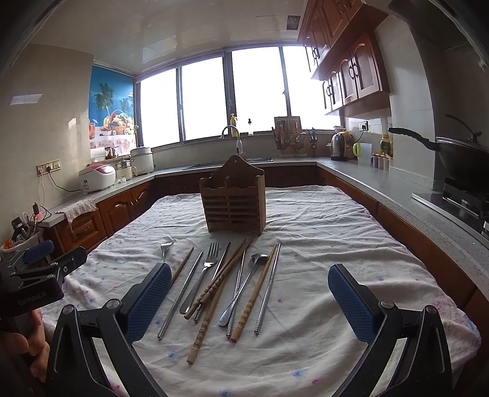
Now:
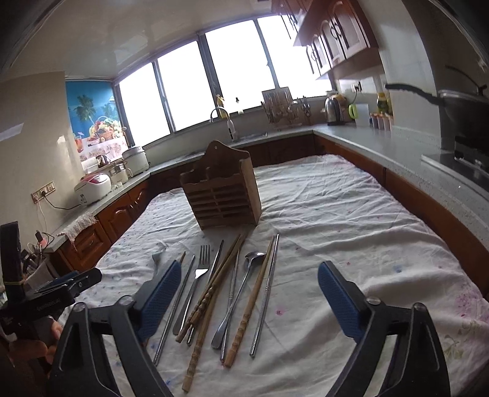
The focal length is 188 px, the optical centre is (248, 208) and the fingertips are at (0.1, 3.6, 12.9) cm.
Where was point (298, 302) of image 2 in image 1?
[296, 294]
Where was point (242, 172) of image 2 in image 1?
[257, 186]
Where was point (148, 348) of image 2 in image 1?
[152, 324]
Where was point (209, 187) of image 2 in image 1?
[225, 194]
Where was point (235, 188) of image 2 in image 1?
[248, 199]
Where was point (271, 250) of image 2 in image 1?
[273, 255]
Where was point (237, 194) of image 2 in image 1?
[249, 204]
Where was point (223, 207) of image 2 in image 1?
[233, 214]
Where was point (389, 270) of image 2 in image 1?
[372, 278]
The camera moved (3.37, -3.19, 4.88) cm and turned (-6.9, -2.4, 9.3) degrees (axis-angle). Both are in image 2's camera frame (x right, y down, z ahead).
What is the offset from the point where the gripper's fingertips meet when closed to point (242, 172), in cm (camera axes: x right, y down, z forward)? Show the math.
Same point in image 1: (257, 186)
Lens distortion: small
Corrected for the turn = (257, 186) rotated by (6.9, 2.4, -9.3) degrees = (260, 161)
Parallax in x = 260 - 242 = 18 px
Pixels from centre = 260 - 248 = 12 px
Depth = (focal length * move right - pixels from centre * move ahead) / parallax = (188 * 3.37 - 12 * 4.88) / 18 = (633.56 - 58.56) / 18 = 575 / 18 = 31.9 cm
Right of the camera ≈ -0.9 cm
Down from the camera ≈ -6.3 cm
From the fingertips = (right, down, depth) - fingertips = (-0.9, -6.3, 31.9) - (0.1, 3.6, 12.9) = (-1.0, -9.9, 19.0) cm
Is that point where the fingertips would close? no
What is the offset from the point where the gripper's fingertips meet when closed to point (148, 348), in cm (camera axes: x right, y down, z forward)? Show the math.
Same point in image 1: (152, 324)
Lens distortion: too large to triangulate
Depth ≈ 16.2 cm
Right of the camera ≈ -12.6 cm
Down from the camera ≈ 17.7 cm
From the fingertips = (right, down, depth) - fingertips = (-12.6, 17.7, 16.2) - (0.1, 3.6, 12.9) = (-12.7, 14.1, 3.3) cm
Is that point where the fingertips would close? no
